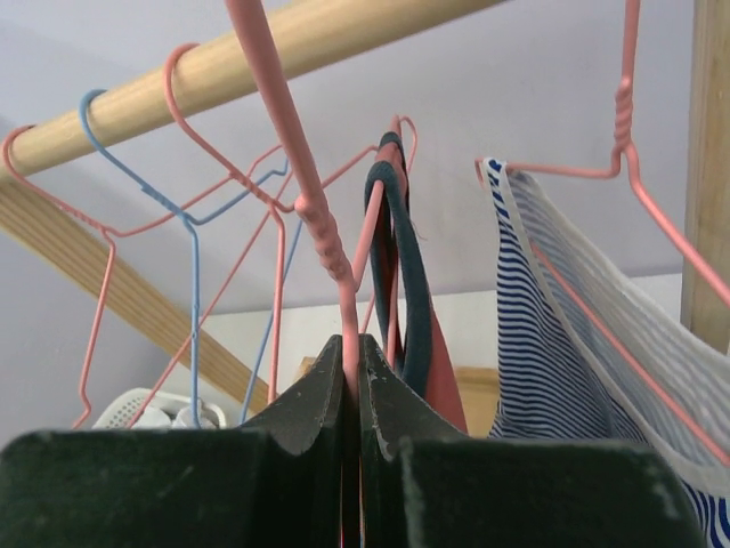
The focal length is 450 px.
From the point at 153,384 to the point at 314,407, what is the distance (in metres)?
1.135

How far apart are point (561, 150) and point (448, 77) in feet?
0.550

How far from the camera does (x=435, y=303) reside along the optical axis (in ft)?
2.648

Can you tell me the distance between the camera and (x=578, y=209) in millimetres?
607

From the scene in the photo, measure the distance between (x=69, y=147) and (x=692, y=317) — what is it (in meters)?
0.372

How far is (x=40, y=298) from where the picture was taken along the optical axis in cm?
88.2

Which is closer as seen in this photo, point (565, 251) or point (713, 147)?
point (713, 147)

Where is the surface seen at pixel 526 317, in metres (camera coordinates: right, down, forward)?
(0.144, 0.036, 0.397)

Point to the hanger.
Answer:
[325,246]

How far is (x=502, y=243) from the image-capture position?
14.51 inches

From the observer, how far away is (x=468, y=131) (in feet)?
1.834

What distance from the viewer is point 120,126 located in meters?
0.249

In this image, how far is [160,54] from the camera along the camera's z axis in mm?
574

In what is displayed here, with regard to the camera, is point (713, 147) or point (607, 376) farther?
point (607, 376)

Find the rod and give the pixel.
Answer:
(285, 46)

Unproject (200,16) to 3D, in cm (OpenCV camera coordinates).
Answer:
(-19.4, -30.8, 52.1)

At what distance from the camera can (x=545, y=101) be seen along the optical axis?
50.4 cm

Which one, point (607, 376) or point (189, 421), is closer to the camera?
point (607, 376)

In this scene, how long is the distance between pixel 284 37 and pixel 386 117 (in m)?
0.411
